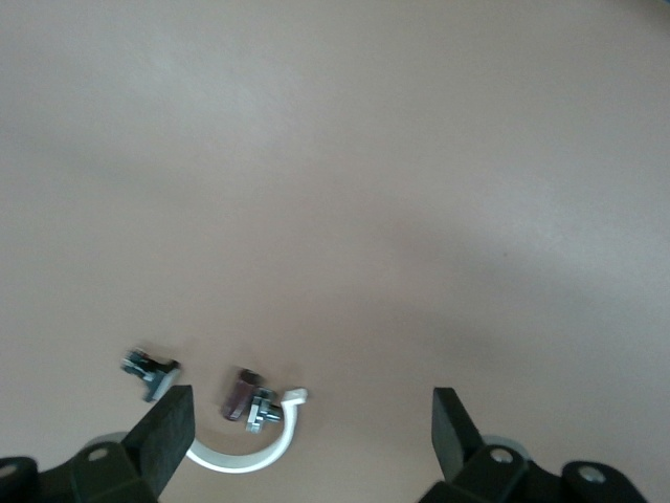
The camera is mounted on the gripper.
distance from the surface at x=600, y=78 to the surface at x=53, y=206 is roughly 25 inches
Judging by eye, the surface at x=378, y=256 is 19 inches from the camera.
The surface at x=215, y=110 and the surface at x=514, y=216 sit about 14 inches from each other.
The surface at x=53, y=206 sits 19 inches from the camera.
In camera coordinates, the surface at x=600, y=78 has a depth of 17 inches.
